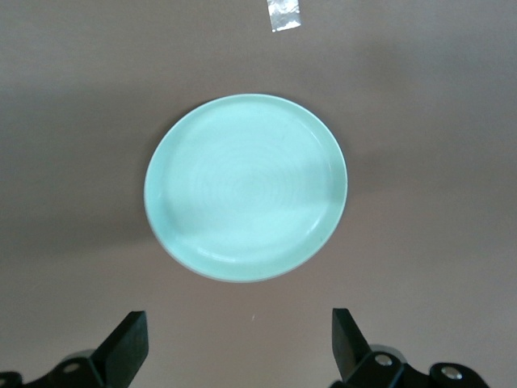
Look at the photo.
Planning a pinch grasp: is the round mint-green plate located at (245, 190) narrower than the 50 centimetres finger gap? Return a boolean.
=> true
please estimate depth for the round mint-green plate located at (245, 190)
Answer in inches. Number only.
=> 11.8
